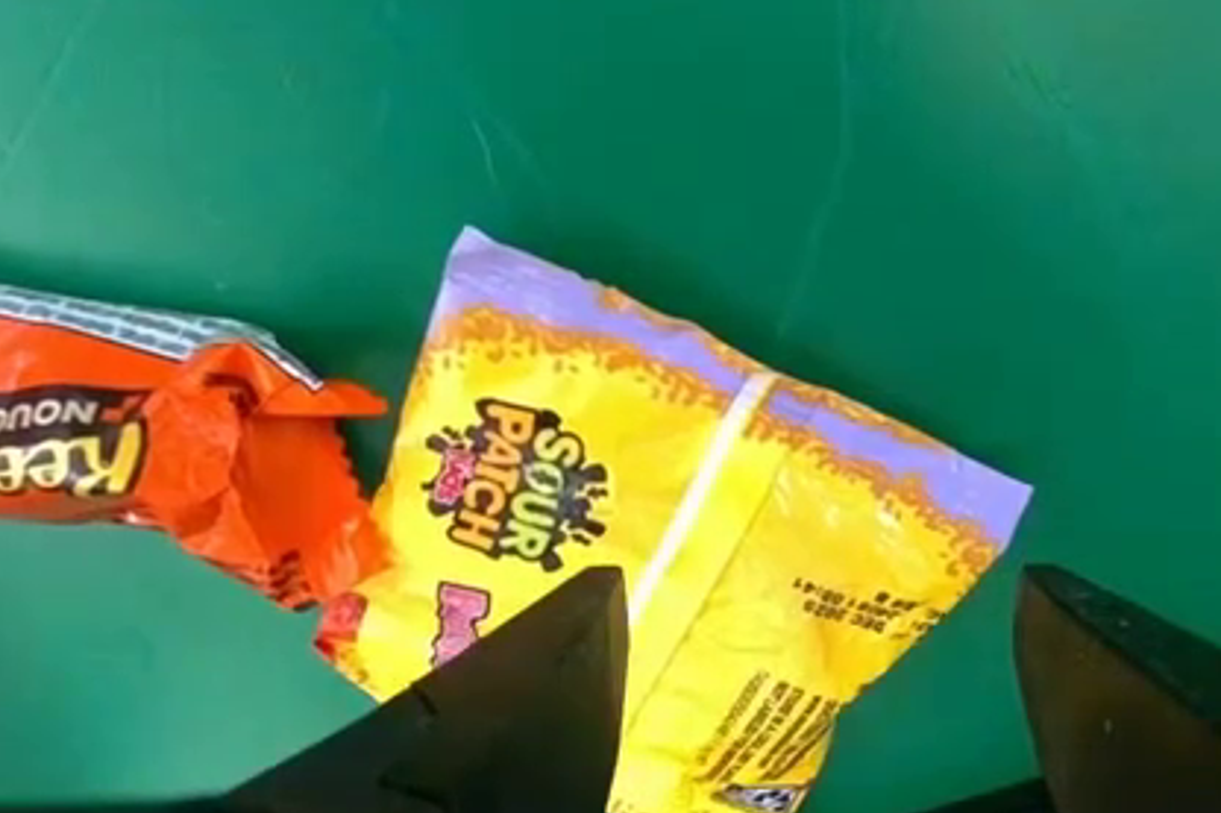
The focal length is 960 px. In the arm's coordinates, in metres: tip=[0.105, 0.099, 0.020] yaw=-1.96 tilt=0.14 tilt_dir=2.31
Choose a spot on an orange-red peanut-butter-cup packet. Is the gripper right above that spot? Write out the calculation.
Orange-red peanut-butter-cup packet: at (13, 403)
Where the gripper would land: (832, 529)
Offset right in the picture ≈ -0.093 m
Offset up in the picture ≈ 0.021 m
Picture right, in the arm's axes = (cos(yaw), sin(yaw)) = (cos(-1.96), sin(-1.96)) = (-0.379, -0.925)
Picture up, in the arm's axes = (-sin(yaw), cos(yaw)) = (0.925, -0.379)
Move = offset right * picture right + offset up * picture up = -0.093 * (-0.379, -0.925) + 0.021 * (0.925, -0.379) = (0.055, 0.078) m
New position = tip + move = (0.105, 0.099) + (0.055, 0.078) = (0.160, 0.177) m
Length of the move = sqrt(0.055^2 + 0.078^2) = 0.095 m
Lined up (within 0.02 m)? 0.095 >= 0.02, so no
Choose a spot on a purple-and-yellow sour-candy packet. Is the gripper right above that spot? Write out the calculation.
Purple-and-yellow sour-candy packet: at (611, 444)
Where the gripper would land: (832, 529)
Offset right in the picture ≈ -0.027 m
Offset up in the picture ≈ 0.011 m
Picture right, in the arm's axes = (cos(yaw), sin(yaw)) = (cos(-1.96), sin(-1.96)) = (-0.379, -0.925)
Picture up, in the arm's axes = (-sin(yaw), cos(yaw)) = (0.925, -0.379)
Move = offset right * picture right + offset up * picture up = -0.027 * (-0.379, -0.925) + 0.011 * (0.925, -0.379) = (0.020, 0.021) m
New position = tip + move = (0.105, 0.099) + (0.020, 0.021) = (0.125, 0.120) m
Length of the move = sqrt(0.020^2 + 0.021^2) = 0.029 m
Lined up (within 0.02 m)? 0.029 >= 0.02, so no
